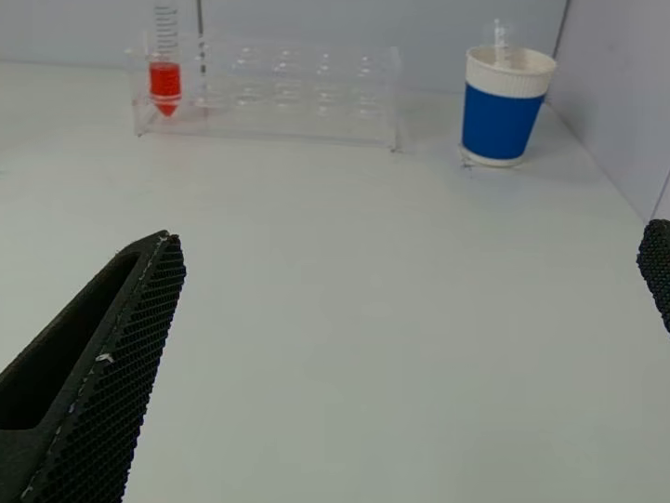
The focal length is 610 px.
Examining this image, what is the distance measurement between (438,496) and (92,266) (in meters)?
0.253

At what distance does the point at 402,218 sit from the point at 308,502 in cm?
24.9

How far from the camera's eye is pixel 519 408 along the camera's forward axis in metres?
0.306

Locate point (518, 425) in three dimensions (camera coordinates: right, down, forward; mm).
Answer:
(92, 87, 297)

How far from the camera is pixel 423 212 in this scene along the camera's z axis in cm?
46.8

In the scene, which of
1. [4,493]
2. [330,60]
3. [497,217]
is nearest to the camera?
[4,493]

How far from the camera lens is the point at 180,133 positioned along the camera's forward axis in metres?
0.559

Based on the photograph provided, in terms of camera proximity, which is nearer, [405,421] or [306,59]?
[405,421]

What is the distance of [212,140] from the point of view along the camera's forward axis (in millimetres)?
553

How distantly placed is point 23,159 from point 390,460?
39.2 centimetres

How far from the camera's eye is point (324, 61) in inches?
26.79

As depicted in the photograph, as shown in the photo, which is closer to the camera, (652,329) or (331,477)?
(331,477)

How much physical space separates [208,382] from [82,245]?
155mm

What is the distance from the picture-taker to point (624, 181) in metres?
0.513

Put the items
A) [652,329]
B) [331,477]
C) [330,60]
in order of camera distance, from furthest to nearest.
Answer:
1. [330,60]
2. [652,329]
3. [331,477]

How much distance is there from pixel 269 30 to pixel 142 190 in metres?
0.294

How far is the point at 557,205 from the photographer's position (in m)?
0.490

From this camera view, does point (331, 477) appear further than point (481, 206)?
No

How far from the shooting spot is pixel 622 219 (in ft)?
1.573

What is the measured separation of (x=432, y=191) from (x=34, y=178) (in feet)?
1.018

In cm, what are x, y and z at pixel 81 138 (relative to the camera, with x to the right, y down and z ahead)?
(-21.9, -9.7, 53.8)

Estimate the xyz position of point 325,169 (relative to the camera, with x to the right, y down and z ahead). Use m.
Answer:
(-0.007, -0.069, 0.517)

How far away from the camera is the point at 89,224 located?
1.399 feet
